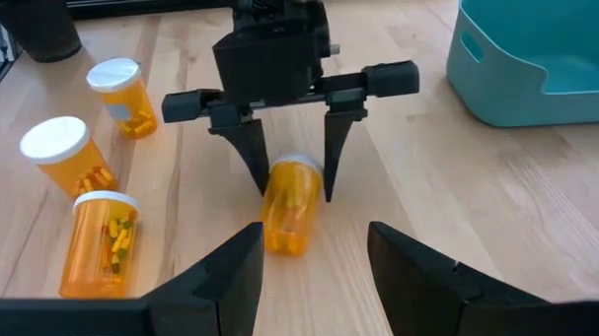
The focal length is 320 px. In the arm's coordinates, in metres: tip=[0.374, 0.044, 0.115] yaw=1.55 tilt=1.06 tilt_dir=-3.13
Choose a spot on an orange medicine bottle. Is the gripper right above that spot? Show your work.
Orange medicine bottle: at (295, 183)
Going straight down, the gripper lands at: (311, 334)
Error right in the image ~ -0.008 m
Error up in the image ~ 0.093 m
Image right, in the arm's axes = (cos(yaw), sin(yaw)) = (cos(1.55), sin(1.55)) = (0.021, 1.000)
Image up, in the arm's axes = (-sin(yaw), cos(yaw)) = (-1.000, 0.021)
Move = error right * image right + error up * image up = -0.008 * (0.021, 1.000) + 0.093 * (-1.000, 0.021) = (-0.093, -0.006) m
Target = tip + move = (0.374, 0.044) + (-0.093, -0.006) = (0.281, 0.038) m
Distance to move = sqrt((-0.093)**2 + (-0.006)**2) = 0.093 m
Lined up (within 0.02 m)? 0.093 >= 0.02, so no
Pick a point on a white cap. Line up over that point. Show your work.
White cap: at (53, 141)
Going straight down, the gripper lands at: (311, 334)
Error right in the image ~ -0.182 m
Error up in the image ~ 0.112 m
Image right, in the arm's axes = (cos(yaw), sin(yaw)) = (cos(1.55), sin(1.55)) = (0.021, 1.000)
Image up, in the arm's axes = (-sin(yaw), cos(yaw)) = (-1.000, 0.021)
Move = error right * image right + error up * image up = -0.182 * (0.021, 1.000) + 0.112 * (-1.000, 0.021) = (-0.116, -0.180) m
Target = tip + move = (0.374, 0.044) + (-0.116, -0.180) = (0.258, -0.136) m
Distance to move = sqrt((-0.116)**2 + (-0.180)**2) = 0.214 m
Lined up before moving (within 0.02 m)? 0.214 >= 0.02, so no
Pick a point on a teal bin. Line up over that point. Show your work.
Teal bin: at (523, 68)
Going straight down, the gripper lands at: (311, 334)
Error right in the image ~ 0.182 m
Error up in the image ~ 0.183 m
Image right, in the arm's axes = (cos(yaw), sin(yaw)) = (cos(1.55), sin(1.55)) = (0.021, 1.000)
Image up, in the arm's axes = (-sin(yaw), cos(yaw)) = (-1.000, 0.021)
Move = error right * image right + error up * image up = 0.182 * (0.021, 1.000) + 0.183 * (-1.000, 0.021) = (-0.179, 0.186) m
Target = tip + move = (0.374, 0.044) + (-0.179, 0.186) = (0.195, 0.230) m
Distance to move = sqrt((-0.179)**2 + 0.186**2) = 0.258 m
Lined up before moving (within 0.02 m)? 0.258 >= 0.02, so no
